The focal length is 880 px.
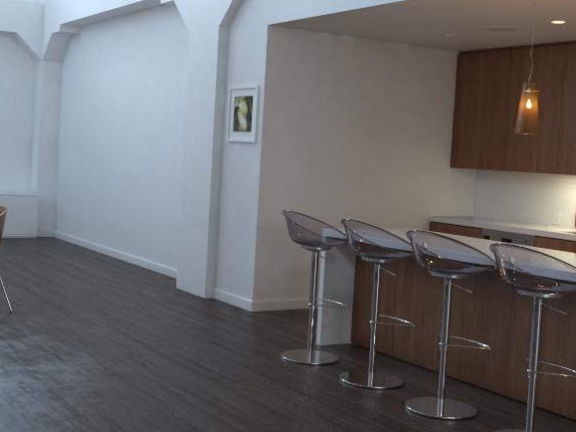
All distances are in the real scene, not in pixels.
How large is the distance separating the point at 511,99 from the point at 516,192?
97 centimetres

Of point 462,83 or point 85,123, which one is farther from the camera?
point 85,123

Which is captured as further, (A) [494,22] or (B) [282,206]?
(B) [282,206]

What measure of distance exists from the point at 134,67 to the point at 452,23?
4601 millimetres

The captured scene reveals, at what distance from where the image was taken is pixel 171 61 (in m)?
9.60

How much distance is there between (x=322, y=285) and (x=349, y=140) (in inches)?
82.1

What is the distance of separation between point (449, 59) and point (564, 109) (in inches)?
56.7

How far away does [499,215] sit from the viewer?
8874 millimetres

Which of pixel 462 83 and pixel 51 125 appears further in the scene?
pixel 51 125

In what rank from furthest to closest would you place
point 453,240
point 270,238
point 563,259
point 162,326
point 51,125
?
point 51,125
point 270,238
point 162,326
point 563,259
point 453,240

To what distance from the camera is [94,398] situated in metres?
4.81

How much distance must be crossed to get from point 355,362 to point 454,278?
140 centimetres

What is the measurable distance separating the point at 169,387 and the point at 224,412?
538mm

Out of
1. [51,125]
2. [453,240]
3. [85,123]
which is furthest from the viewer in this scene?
[51,125]

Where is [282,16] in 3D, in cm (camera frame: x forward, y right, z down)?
(742, -5, -169)

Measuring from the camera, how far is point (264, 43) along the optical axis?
301 inches

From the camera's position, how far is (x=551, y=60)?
311 inches

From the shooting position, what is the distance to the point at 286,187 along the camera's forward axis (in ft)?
25.8

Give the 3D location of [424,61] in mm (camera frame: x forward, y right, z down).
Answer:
(8623, 1320, -1504)

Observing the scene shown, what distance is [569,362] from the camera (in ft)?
16.6

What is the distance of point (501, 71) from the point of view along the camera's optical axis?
8.37 meters

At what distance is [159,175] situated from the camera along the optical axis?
9.82 m

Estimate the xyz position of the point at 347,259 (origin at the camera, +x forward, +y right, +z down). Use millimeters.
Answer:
(6623, 441, 321)
